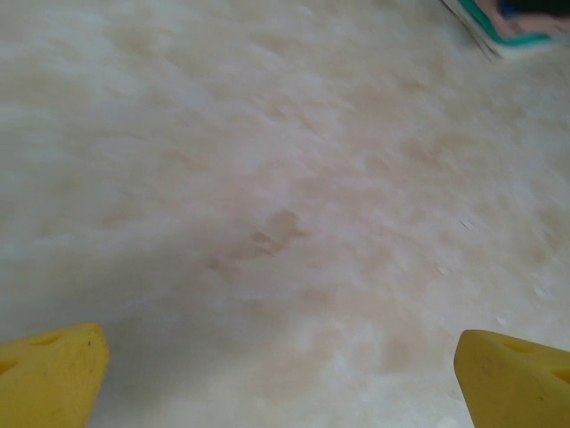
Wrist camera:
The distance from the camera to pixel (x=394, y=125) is 321 mm.
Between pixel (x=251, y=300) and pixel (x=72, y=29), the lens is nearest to pixel (x=251, y=300).
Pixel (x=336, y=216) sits 268 mm from the camera.
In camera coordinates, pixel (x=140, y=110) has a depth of 277 mm.
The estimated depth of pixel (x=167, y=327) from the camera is 213 mm.
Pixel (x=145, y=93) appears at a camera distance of 285 mm.
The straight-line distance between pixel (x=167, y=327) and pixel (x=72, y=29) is 269 mm.
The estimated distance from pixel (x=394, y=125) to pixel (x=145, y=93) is 219 mm.
